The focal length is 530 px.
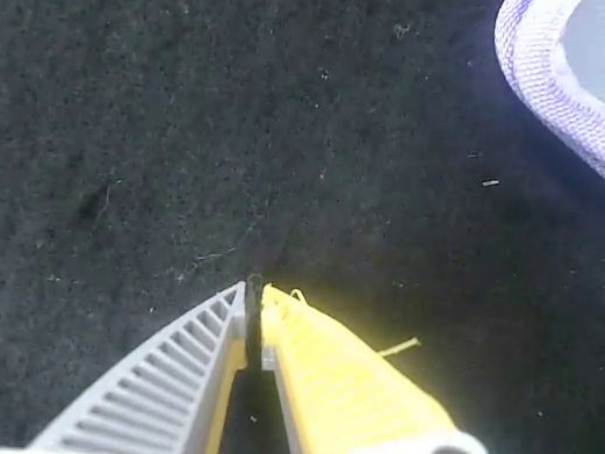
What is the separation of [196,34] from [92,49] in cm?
2.8

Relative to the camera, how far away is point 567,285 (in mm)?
143

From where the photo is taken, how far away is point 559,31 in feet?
0.452

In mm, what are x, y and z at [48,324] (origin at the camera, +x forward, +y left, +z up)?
(137, 65, -25)

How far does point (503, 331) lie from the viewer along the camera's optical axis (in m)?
0.141

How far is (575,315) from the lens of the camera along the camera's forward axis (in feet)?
0.470

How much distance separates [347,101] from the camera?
0.141 metres

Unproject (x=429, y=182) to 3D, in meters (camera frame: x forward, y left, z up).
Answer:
(0.142, -0.034, 0.012)

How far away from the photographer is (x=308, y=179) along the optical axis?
0.140 m

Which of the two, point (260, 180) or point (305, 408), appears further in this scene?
point (260, 180)

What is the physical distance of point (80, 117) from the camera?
13.8 centimetres

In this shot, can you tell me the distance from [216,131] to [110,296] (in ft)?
0.167

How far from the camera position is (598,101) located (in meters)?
0.138

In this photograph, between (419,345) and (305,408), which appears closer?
(305,408)

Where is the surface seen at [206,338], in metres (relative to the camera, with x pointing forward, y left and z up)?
(0.109, 0.020, -0.023)

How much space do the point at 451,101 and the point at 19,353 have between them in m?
0.131

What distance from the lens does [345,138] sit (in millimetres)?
141

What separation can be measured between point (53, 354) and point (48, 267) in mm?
22

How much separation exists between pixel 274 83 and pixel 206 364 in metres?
0.076

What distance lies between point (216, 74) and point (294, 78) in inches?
0.82
